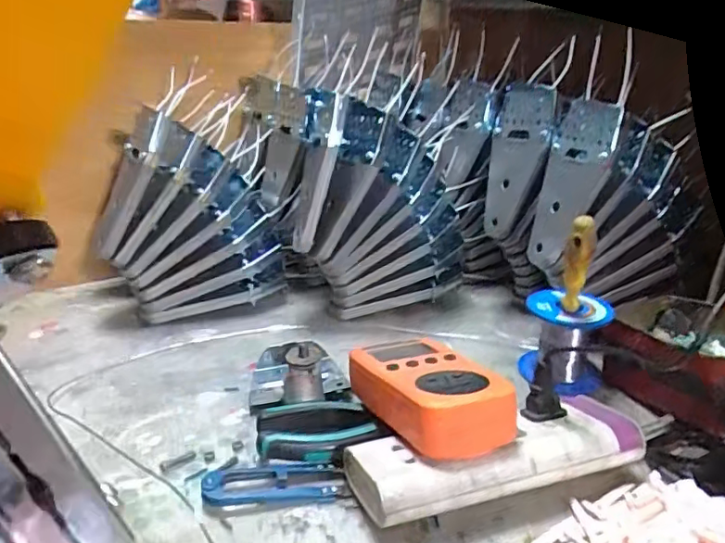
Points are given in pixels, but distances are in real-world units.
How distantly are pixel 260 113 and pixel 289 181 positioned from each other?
0.12 meters

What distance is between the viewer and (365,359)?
0.39 m

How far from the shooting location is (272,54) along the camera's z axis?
0.65 metres

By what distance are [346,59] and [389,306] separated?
0.25m

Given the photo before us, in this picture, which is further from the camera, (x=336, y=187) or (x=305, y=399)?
(x=336, y=187)

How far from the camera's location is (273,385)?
435mm

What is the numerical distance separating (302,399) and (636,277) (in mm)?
311

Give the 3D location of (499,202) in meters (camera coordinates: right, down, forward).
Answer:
(0.131, -0.066, 0.548)

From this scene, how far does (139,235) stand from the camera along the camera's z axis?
0.52 metres

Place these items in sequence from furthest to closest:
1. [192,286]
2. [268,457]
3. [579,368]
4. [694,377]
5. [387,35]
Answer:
[387,35]
[192,286]
[579,368]
[694,377]
[268,457]

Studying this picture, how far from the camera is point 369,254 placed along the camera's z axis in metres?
0.53

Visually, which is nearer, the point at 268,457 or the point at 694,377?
the point at 268,457

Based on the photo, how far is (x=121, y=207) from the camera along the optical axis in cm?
52.2

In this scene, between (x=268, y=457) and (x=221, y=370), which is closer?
(x=268, y=457)

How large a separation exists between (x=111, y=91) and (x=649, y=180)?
464mm

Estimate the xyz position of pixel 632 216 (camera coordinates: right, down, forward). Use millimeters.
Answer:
(224, -46, 475)

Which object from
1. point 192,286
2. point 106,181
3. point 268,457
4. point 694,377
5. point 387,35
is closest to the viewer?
point 268,457

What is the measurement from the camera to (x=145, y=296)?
0.52m

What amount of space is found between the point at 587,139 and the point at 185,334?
1.264 feet

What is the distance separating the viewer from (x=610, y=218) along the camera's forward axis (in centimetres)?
47.2

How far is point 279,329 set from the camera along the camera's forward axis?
52.9 centimetres

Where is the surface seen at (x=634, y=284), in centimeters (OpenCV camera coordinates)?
(23.9, 1.2, 50.2)

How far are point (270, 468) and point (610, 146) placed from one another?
0.34 m
